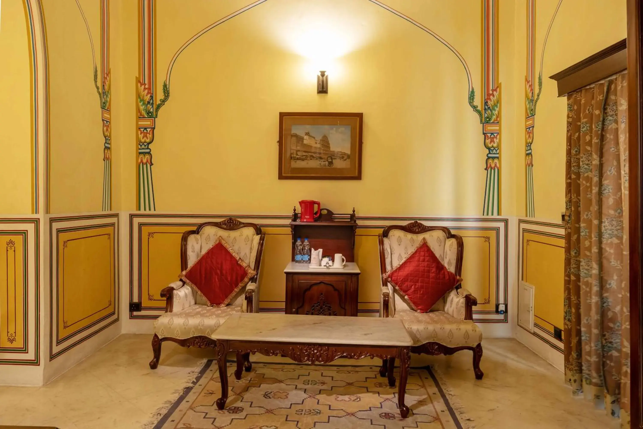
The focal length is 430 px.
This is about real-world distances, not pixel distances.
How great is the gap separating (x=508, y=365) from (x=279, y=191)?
2.81m

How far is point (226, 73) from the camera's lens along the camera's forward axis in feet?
15.4

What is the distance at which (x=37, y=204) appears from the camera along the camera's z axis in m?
3.40

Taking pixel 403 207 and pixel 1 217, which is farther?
pixel 403 207

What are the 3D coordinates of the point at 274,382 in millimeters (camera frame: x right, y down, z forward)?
(-377, 1349, 3457)

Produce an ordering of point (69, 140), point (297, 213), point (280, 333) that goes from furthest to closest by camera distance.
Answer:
point (297, 213) > point (69, 140) > point (280, 333)

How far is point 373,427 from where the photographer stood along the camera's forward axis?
277 cm

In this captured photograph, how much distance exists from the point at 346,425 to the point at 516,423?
1139mm

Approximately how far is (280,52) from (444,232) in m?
2.61

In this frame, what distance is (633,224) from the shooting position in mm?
1824

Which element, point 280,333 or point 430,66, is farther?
point 430,66

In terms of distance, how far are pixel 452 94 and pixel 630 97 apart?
2966mm

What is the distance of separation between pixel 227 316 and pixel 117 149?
2310 millimetres

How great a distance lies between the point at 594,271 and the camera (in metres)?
3.06

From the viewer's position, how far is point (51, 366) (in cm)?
351

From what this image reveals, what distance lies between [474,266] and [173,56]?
13.2ft

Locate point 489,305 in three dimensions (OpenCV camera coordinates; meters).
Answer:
(1.84, 1.00, 4.71)

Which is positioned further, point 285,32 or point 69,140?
point 285,32

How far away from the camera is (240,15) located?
4684 mm

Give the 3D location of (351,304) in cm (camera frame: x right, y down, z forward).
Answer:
(28, 84, 405)

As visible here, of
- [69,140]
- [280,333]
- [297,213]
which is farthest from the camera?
[297,213]

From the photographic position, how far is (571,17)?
3629 millimetres

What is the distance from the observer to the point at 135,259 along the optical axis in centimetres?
473
